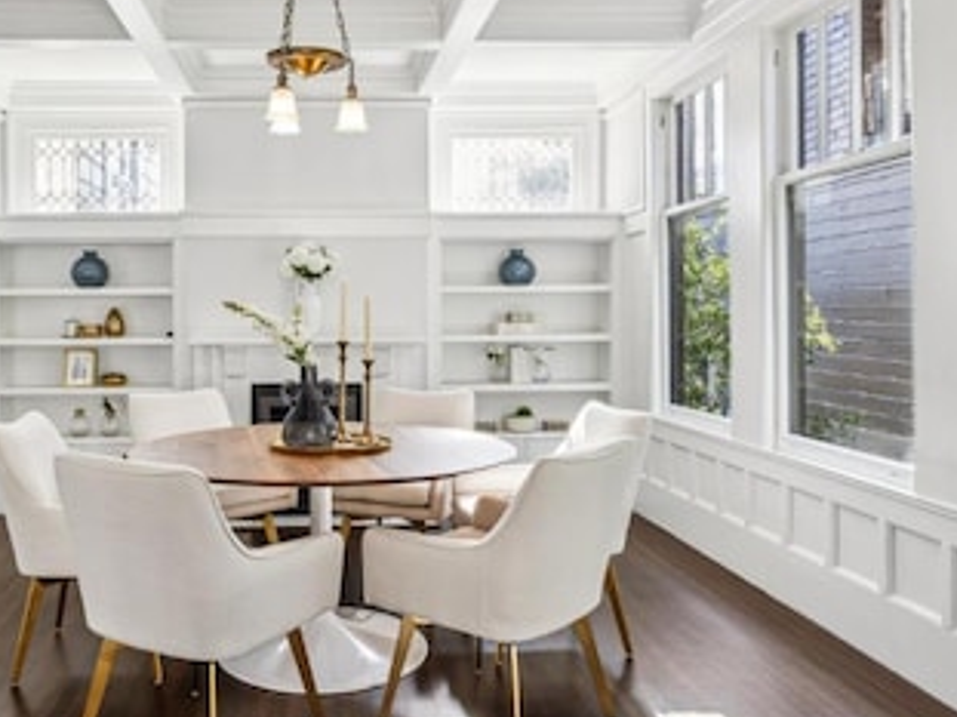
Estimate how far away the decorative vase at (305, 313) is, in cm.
575.8
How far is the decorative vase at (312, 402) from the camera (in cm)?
328.7
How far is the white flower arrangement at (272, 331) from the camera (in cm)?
331.1
